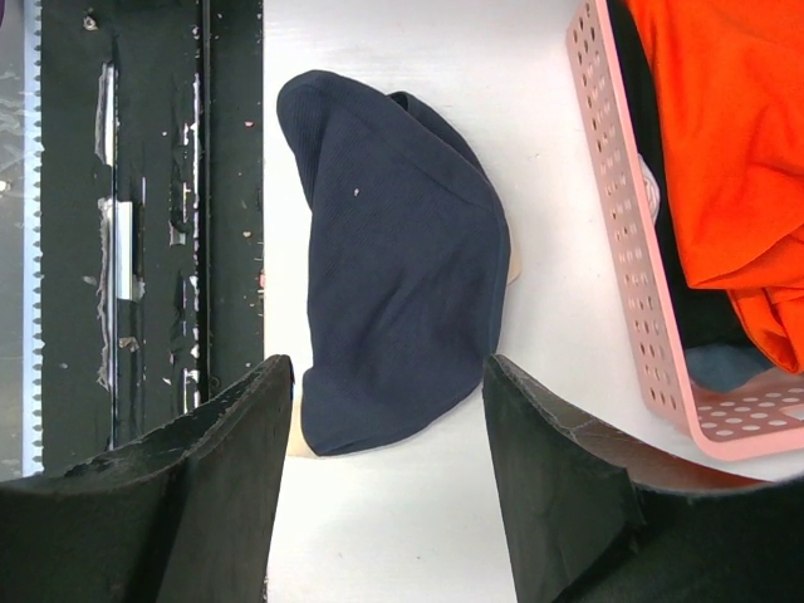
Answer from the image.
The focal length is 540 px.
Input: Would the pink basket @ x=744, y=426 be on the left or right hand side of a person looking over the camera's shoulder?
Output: right
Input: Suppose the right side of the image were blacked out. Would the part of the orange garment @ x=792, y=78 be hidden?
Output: yes
